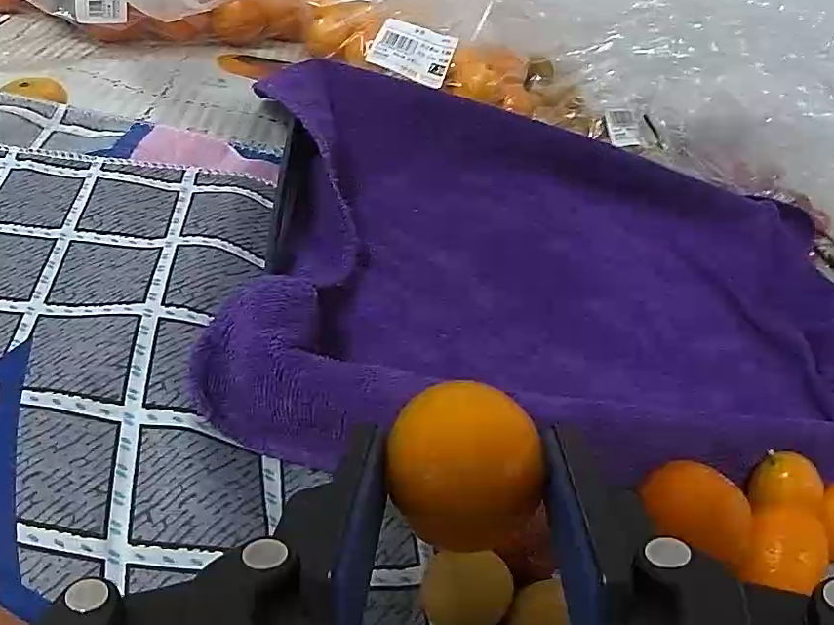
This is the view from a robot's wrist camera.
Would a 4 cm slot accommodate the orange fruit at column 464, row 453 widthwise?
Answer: Yes
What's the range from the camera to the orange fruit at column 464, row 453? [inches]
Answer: 4.1
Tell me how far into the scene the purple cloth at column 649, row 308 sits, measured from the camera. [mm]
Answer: 287
